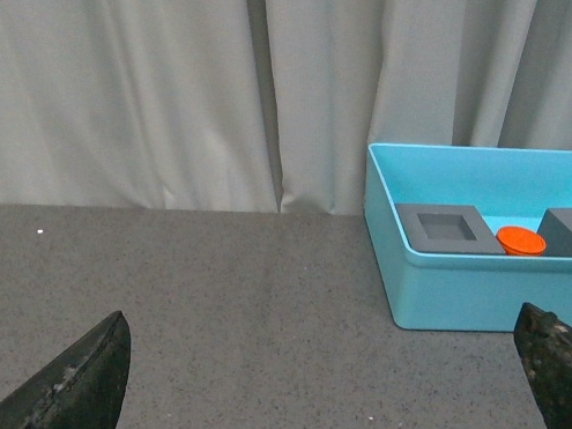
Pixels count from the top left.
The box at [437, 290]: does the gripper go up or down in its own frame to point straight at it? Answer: down
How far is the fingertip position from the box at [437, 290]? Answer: 0.354 metres
